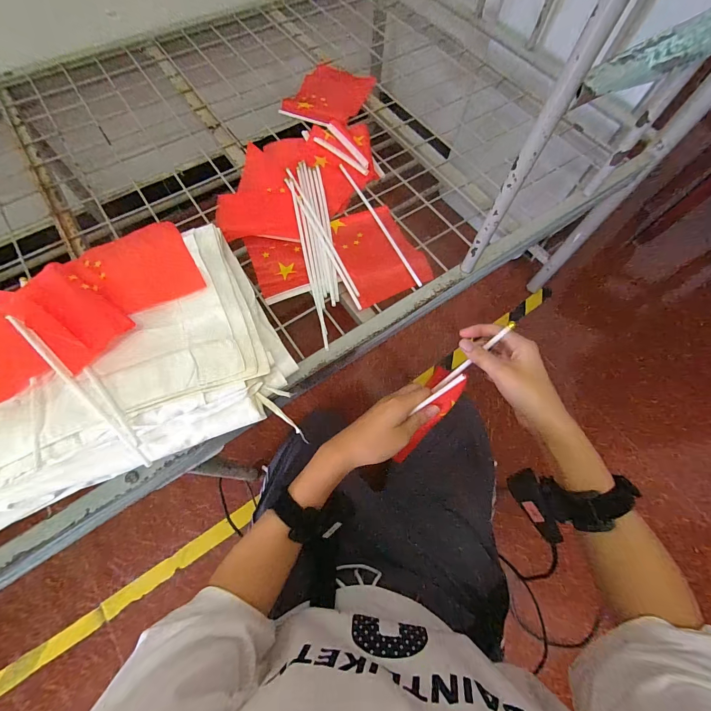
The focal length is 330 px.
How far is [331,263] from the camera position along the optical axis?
49.4 centimetres

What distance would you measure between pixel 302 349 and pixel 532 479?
0.314 meters

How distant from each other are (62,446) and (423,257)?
50.0 cm

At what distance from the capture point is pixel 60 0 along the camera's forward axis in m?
1.049

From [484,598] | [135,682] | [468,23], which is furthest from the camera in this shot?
[468,23]

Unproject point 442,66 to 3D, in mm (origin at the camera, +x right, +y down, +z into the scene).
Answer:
(211, -704, 807)

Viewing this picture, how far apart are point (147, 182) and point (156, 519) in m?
0.701

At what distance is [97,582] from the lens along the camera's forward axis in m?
0.710

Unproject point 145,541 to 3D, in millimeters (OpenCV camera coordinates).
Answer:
(-468, 414, 739)

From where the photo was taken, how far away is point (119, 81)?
0.686m

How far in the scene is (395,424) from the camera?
348mm

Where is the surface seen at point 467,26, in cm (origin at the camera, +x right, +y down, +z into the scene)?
(28.4, -83.2, 83.9)

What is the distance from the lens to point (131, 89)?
67.5cm

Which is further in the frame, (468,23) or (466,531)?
(468,23)

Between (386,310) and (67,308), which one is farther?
(386,310)

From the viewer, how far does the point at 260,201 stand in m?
0.542

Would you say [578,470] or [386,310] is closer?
[578,470]

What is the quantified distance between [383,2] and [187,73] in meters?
0.575

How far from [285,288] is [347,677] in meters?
0.427

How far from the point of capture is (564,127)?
2.294 ft

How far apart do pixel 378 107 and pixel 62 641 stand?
4.121 ft

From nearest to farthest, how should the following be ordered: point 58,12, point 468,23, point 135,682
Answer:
point 135,682 → point 468,23 → point 58,12

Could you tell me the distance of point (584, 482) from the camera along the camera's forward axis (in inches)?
12.02
